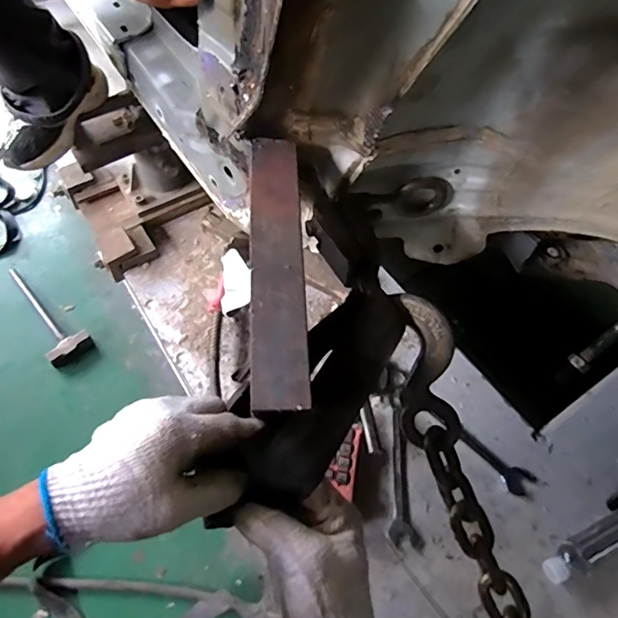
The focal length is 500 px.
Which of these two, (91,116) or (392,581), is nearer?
(392,581)

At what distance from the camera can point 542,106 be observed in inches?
20.14

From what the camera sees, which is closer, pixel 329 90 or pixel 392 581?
pixel 329 90

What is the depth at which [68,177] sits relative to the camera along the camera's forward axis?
1.152m

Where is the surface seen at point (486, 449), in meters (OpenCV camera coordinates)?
(0.313, 0.248, 0.929)

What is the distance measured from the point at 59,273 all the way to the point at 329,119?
1.557 metres

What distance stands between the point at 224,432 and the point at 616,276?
68.5 cm

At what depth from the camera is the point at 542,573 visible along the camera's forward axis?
83.1cm

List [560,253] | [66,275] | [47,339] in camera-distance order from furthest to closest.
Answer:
[66,275], [47,339], [560,253]

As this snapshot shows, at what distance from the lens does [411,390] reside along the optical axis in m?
0.504

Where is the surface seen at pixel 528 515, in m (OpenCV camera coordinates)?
(0.357, 0.337, 0.870)

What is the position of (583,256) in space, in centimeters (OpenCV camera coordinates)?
(42.1, -8.4, 79.5)

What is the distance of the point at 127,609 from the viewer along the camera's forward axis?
47.81 inches

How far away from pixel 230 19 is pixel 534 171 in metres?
0.378

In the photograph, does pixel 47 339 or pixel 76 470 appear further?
pixel 47 339

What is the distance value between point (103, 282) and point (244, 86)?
4.716 ft

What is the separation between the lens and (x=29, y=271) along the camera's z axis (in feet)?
5.743

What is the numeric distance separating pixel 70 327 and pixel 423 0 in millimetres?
1573

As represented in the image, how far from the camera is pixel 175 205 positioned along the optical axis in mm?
1159

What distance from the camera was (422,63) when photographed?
1.284 ft

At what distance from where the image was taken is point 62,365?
1.529m

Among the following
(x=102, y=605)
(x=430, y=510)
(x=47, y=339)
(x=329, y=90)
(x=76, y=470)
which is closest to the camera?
(x=76, y=470)

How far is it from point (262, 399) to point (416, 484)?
59.4 cm
